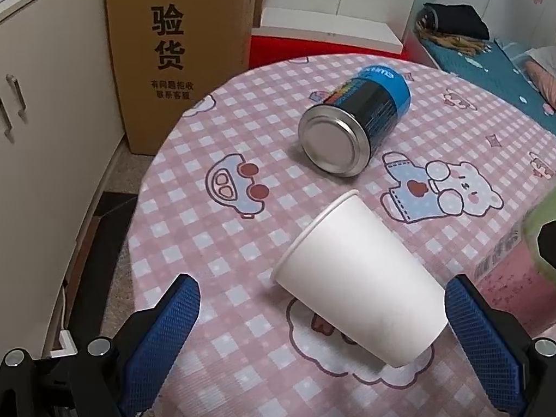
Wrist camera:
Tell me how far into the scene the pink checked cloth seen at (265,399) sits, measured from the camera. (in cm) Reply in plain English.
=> Relative to the camera, the pink checked cloth seen at (265,399) sits at a depth of 15.5 centimetres.
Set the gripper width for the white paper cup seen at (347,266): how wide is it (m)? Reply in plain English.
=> Measured across, the white paper cup seen at (347,266) comes to 0.057 metres.
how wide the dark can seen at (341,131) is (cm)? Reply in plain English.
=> To fit around the dark can seen at (341,131), the fingers should spread 5.5 centimetres.
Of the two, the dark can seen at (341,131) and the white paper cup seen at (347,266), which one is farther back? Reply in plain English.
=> Of the dark can seen at (341,131) and the white paper cup seen at (347,266), the one sitting further away is the dark can.
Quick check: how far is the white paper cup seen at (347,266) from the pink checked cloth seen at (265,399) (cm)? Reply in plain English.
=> Straight-line distance, the white paper cup seen at (347,266) to the pink checked cloth seen at (265,399): 8.9 centimetres.
